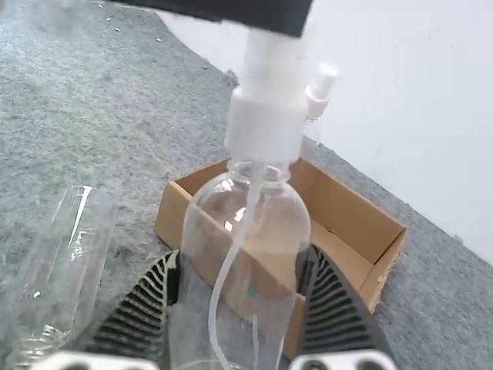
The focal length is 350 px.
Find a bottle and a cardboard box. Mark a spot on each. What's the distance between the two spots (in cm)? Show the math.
Bottle: pixel (245, 235), depth: about 11.1 cm
Cardboard box: pixel (362, 238), depth: about 34.1 cm
Difference across the image: about 11.5 cm
Depth difference = 34.1 - 11.1 = 23.0 cm
Total distance = sqrt(difference across the image^2 + depth difference^2) = sqrt(11.5^2 + 23.0^2) = 25.7 cm
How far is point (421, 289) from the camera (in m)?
0.342
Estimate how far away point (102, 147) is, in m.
0.337
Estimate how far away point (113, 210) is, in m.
0.282
